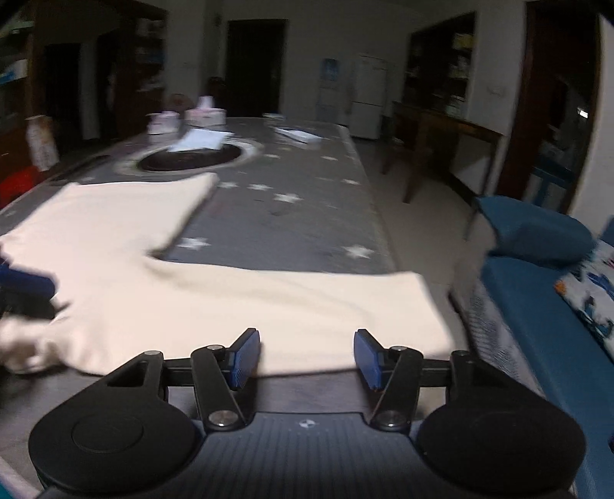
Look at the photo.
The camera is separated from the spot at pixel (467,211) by 89.9 in.
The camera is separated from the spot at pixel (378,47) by 141.5 in.
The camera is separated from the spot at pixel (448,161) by 109.1 in.
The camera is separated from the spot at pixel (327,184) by 16.5 in.
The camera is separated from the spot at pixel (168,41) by 112.3 in.
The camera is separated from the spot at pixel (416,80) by 138.6 in.
